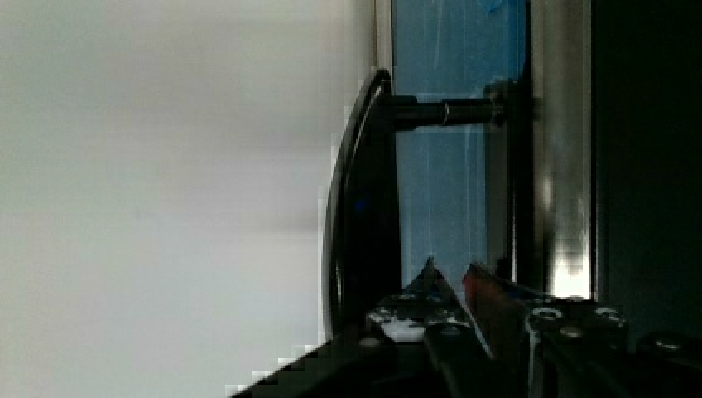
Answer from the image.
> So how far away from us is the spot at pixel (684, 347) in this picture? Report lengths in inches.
Roughly 4.3 inches from the viewpoint.
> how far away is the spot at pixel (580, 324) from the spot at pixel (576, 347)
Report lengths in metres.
Around 0.013 metres, point to point.
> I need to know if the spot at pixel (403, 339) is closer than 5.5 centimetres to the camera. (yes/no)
No.
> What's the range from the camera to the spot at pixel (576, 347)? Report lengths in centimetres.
Close to 10.7 centimetres.
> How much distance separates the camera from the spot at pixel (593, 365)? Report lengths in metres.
It's 0.094 metres away.
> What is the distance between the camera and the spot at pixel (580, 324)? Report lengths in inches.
Around 4.7 inches.
